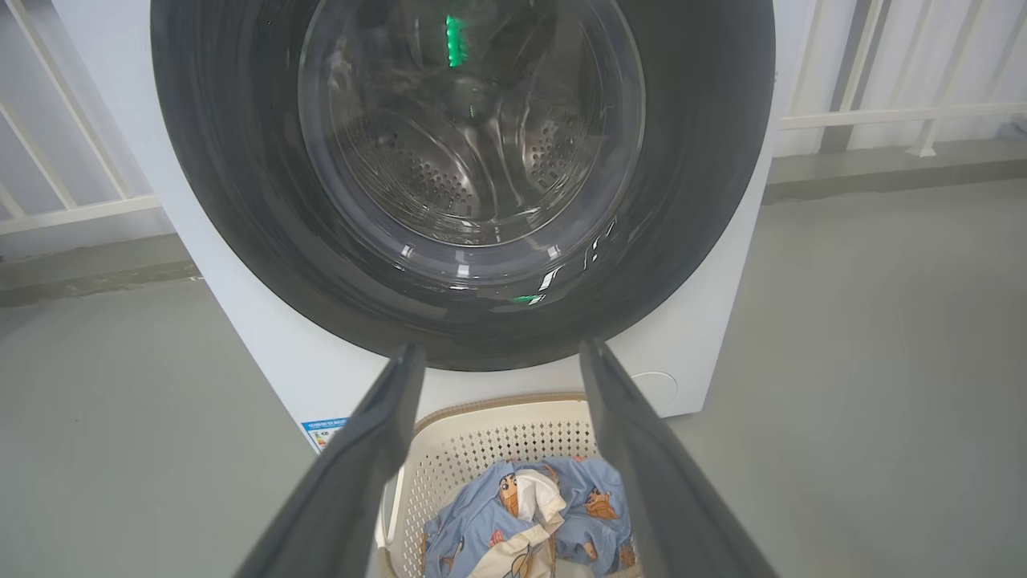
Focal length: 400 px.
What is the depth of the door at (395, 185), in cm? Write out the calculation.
Actual size ≈ 46.2 cm
Edges: (191, 185), (746, 185)
Size in pixels = 746 - 191 = 555 px
Depth = focal length * actual size / size in pixels = 400 * 46.2 / 555 = 33.3 cm
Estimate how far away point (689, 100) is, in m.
0.322
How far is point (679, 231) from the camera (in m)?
0.371
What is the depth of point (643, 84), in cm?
32.6
